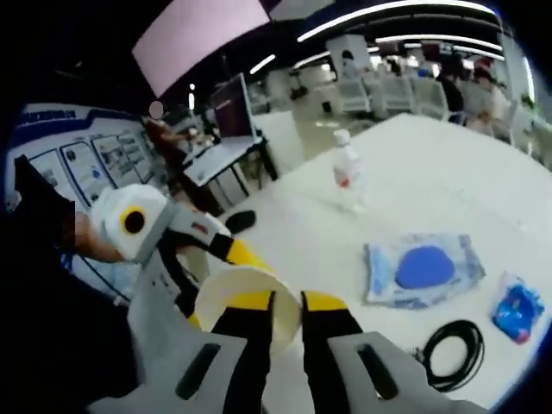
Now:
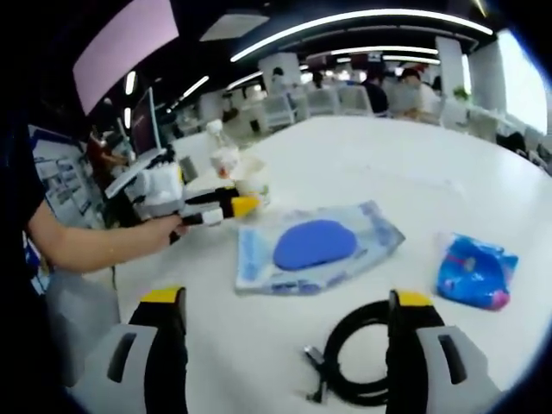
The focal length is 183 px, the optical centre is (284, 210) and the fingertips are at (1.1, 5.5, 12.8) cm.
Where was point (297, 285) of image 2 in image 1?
[412, 302]
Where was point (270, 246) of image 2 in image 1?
[392, 265]
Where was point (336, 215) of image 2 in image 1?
[441, 243]
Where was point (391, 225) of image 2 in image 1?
[478, 262]
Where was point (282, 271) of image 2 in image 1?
[402, 289]
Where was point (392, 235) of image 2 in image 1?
[478, 271]
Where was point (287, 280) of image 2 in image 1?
[406, 297]
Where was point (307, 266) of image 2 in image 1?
[420, 287]
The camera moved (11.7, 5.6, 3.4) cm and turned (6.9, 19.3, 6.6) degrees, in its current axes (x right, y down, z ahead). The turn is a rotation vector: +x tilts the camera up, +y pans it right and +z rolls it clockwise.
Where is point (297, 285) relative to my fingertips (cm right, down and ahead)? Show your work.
Same point in image 1: (412, 302)
Lens distortion: too large to triangulate
Estimated depth ~ 19.6 cm
Right of the camera ~ 1.5 cm
Down from the camera ~ 8.6 cm
Offset = (right, down, depth) - fingertips = (1.5, 8.6, 19.6) - (1.1, 5.5, 12.8) = (0.4, 3.1, 6.8) cm
Would closing now pinch that exact spot? no
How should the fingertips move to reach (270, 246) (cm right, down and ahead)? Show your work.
Same point in image 1: (392, 265)
Lens distortion: too large to triangulate
Estimated depth ~ 25.4 cm
Right of the camera = (x - centre x) * depth / focal length = (270 - 284) * 25.4 / 183 = -1.9 cm
Down from the camera = (y - centre y) * depth / focal length = (246 - 210) * 25.4 / 183 = 5.0 cm
Offset = (right, down, depth) - fingertips = (-1.9, 5.0, 25.4) - (1.1, 5.5, 12.8) = (-3.0, -0.5, 12.6) cm
Would closing now pinch that exact spot? no
